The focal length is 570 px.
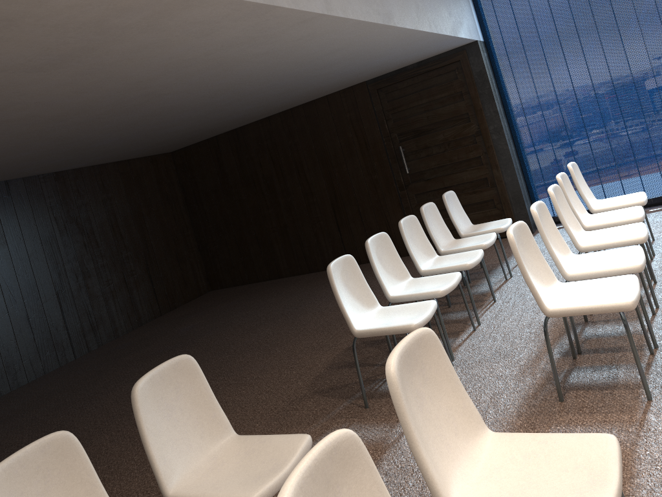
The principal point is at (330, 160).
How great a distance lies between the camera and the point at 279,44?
4.17 m

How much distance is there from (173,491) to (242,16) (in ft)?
7.67

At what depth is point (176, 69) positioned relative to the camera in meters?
4.01

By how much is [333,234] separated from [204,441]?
5.89 meters

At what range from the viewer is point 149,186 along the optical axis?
9.09 meters

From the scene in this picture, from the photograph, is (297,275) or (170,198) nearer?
(297,275)

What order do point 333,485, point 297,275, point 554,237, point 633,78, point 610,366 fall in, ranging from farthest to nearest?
point 297,275 → point 633,78 → point 554,237 → point 610,366 → point 333,485

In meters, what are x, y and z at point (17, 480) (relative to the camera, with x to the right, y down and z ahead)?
(-1.01, 1.03, 1.83)

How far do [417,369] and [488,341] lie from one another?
2.37 m

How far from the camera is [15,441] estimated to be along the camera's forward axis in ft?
15.8

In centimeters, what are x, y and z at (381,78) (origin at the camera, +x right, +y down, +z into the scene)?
(68, -110, 761)

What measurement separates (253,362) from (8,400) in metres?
3.21

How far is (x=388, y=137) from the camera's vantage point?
766 centimetres

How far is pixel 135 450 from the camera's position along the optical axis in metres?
3.89

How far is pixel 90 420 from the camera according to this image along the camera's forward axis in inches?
189

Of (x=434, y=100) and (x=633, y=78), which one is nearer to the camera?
(x=633, y=78)

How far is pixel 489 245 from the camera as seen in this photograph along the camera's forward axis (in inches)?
196

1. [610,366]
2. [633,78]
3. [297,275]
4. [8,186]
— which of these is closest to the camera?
[610,366]

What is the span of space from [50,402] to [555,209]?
5.15m

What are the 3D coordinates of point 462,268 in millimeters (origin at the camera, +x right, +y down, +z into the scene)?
(1024, 840, 4410)

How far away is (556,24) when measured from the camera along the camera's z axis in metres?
6.66

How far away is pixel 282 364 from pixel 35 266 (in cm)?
417

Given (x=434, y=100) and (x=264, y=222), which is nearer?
(x=434, y=100)
